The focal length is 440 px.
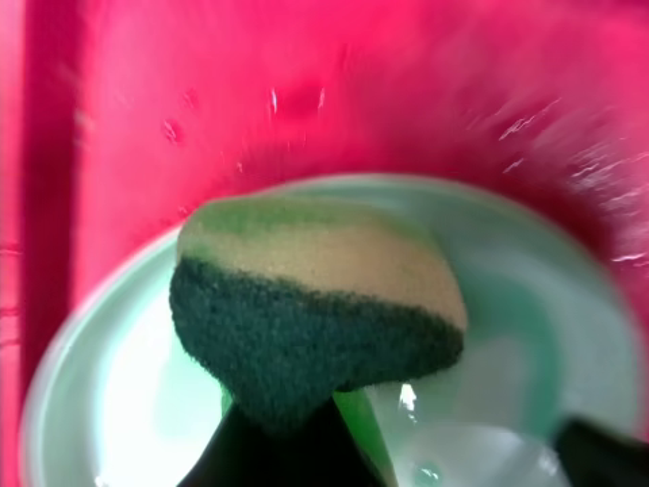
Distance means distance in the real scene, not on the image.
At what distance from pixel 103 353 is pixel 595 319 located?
158mm

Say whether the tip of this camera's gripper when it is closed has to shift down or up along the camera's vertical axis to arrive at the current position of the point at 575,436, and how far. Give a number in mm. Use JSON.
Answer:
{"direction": "down", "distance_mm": 31}

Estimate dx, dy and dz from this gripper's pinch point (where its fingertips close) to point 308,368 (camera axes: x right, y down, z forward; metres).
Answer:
(0.007, -0.012, -0.017)

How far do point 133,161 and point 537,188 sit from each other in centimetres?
11.4

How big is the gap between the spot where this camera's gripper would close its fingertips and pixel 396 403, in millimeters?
68

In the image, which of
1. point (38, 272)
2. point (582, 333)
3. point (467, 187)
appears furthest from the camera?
point (582, 333)

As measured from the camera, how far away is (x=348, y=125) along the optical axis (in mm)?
117

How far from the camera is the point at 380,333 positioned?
81mm

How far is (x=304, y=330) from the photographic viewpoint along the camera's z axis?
0.249ft

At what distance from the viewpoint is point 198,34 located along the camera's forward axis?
4.09 inches

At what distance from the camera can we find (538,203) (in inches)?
5.30

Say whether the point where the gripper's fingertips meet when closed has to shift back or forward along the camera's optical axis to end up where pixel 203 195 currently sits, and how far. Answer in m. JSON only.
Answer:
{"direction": "forward", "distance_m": 0.023}

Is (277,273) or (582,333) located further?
(582,333)

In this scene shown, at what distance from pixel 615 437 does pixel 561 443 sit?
17 millimetres

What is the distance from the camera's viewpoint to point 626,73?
0.125 meters

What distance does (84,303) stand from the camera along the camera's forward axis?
0.400 feet

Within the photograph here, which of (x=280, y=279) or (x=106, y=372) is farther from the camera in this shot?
(x=106, y=372)

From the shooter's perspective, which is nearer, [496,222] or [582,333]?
[496,222]

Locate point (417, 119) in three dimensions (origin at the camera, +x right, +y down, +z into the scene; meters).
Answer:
(0.024, -0.033, 0.120)

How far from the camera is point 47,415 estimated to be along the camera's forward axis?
0.423 ft

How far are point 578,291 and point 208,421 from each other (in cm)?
12.4

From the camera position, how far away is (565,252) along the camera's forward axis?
0.141 metres

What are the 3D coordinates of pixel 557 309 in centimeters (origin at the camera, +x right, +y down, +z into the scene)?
(7.4, 2.1, 14.7)

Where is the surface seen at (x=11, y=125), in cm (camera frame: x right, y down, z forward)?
(-7.0, -2.6, 9.1)

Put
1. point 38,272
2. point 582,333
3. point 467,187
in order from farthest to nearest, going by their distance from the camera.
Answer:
point 582,333, point 467,187, point 38,272

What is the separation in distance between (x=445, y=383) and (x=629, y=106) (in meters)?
0.098
